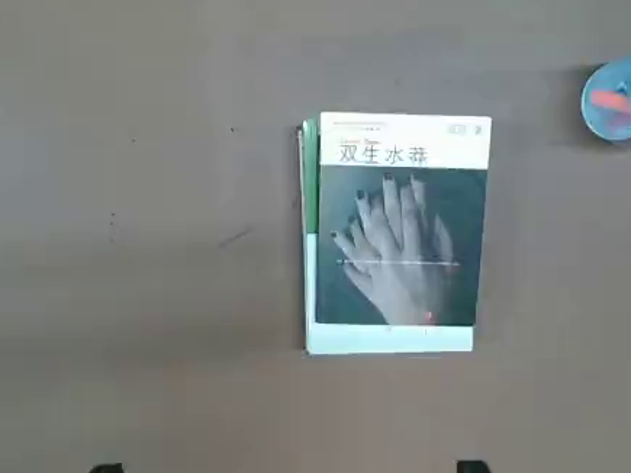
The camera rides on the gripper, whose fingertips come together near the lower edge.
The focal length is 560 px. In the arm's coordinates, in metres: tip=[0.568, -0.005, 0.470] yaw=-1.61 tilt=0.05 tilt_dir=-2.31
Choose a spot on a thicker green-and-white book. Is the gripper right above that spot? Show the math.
Thicker green-and-white book: at (309, 244)
Where the gripper would land: (304, 260)
Offset right in the image ≈ 0.005 m
Offset up in the image ≈ 0.016 m
Image right, in the arm's axes = (cos(yaw), sin(yaw)) = (cos(-1.61), sin(-1.61)) = (-0.039, -0.999)
Image up, in the arm's axes = (-sin(yaw), cos(yaw)) = (0.999, -0.039)
Move = offset right * image right + offset up * image up = 0.005 * (-0.039, -0.999) + 0.016 * (0.999, -0.039) = (0.016, -0.006) m
Goal = tip + move = (0.568, -0.005) + (0.016, -0.006) = (0.584, -0.011) m
Distance to move = sqrt(0.016^2 + (-0.006)^2) = 0.017 m
Lined up (within 0.02 m)? 0.017 < 0.02, so yes
